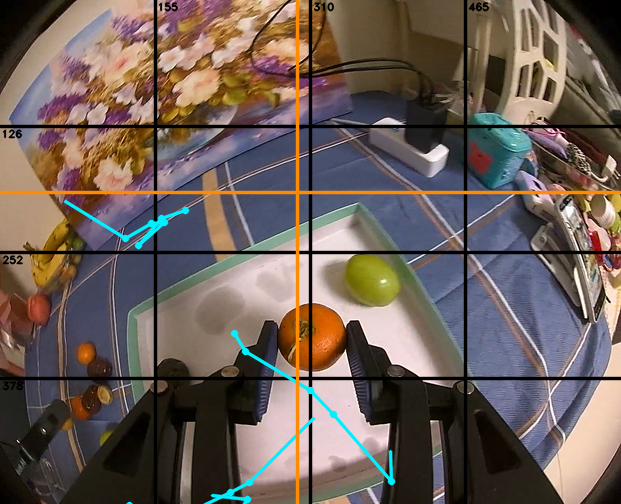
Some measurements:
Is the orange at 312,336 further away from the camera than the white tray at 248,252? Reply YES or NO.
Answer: NO
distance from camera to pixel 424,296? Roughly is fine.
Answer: I'd say 175 mm.
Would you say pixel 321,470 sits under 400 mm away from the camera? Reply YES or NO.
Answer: YES
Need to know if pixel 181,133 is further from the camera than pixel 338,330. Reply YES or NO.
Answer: YES
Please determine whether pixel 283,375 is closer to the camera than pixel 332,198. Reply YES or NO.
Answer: YES
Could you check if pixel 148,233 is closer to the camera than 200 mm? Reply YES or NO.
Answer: NO
